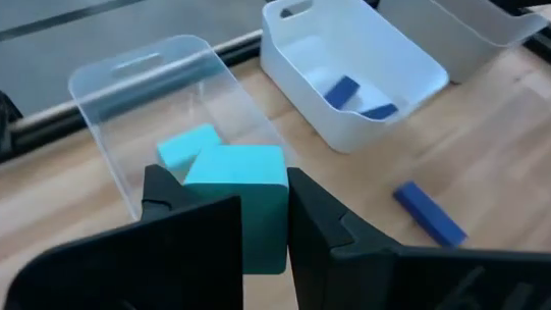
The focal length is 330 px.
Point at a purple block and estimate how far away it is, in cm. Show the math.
Location: (440, 226)
Endpoints: (420, 225), (438, 207)
Size in the image = sqrt((438 - 420)^2 + (225 - 207)^2) = 25 px
Physical size: about 2.7 cm
Distance = focal length * physical size / size in the image = 330 * 2.7 / 25 = 35.6 cm
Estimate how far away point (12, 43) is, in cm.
151.0
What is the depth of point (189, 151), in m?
0.322
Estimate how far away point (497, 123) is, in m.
0.444
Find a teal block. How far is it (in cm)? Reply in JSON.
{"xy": [242, 170], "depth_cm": 9.7}
